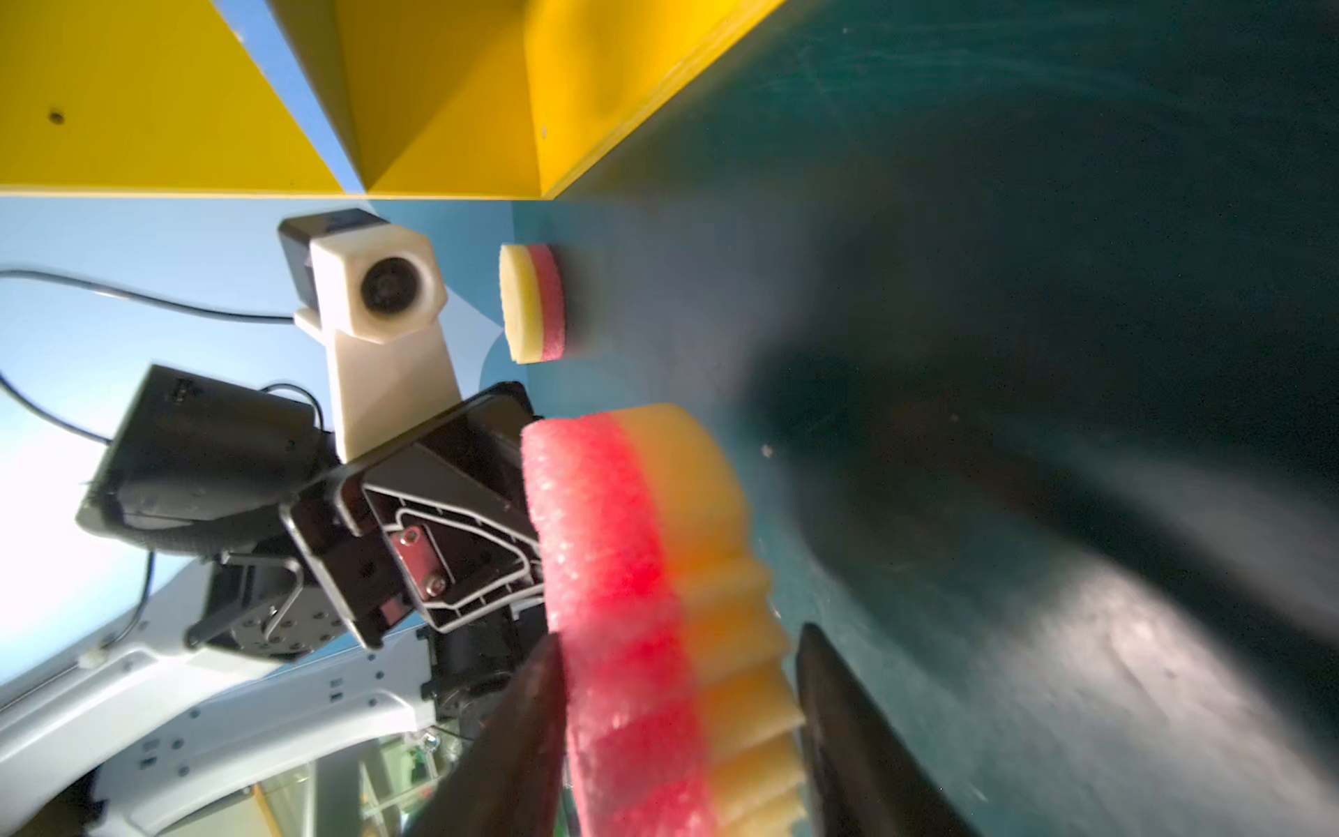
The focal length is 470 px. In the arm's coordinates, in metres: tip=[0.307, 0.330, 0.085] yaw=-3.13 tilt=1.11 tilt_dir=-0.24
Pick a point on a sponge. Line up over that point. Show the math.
Sponge: pixel (685, 716)
Spot straight below the gripper: (668, 649)
Gap right in the picture ≈ 0.011 m
Gap up in the picture ≈ -0.004 m
Picture right, in the arm's axes = (cos(yaw), sin(yaw)) = (cos(-3.13), sin(-3.13)) = (-1.000, -0.012)
Picture up, in the arm's axes = (-sin(yaw), cos(yaw)) = (0.012, -1.000)
Move = gap right · picture right + gap up · picture up = 0.011 · (-1.000, -0.012) + (-0.004) · (0.012, -1.000) = (-0.011, 0.004) m
New position = tip + move = (0.307, 0.330) + (-0.011, 0.004) = (0.296, 0.334) m
Distance to move = √((-0.011)² + 0.004²) = 0.012 m
Lined up before the move (within 0.02 m)? 0.012 < 0.02, so yes
